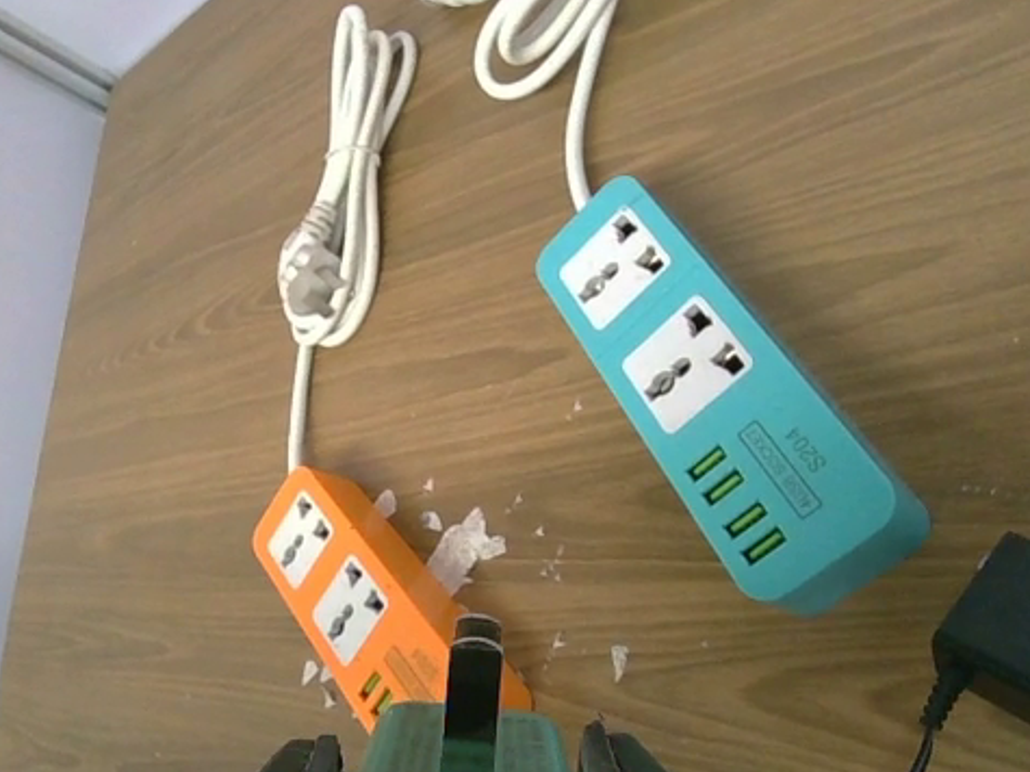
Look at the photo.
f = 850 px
Would a rightward swipe starting at the orange power strip seen at (x=378, y=616), as seen by the camera, head toward the teal power strip seen at (x=803, y=510)?
Answer: Yes.
To make the teal power strip seen at (x=803, y=510)'s bounding box enclose the orange power strip seen at (x=378, y=616) as well, do you extend it on the left or right side?
Answer: Left.
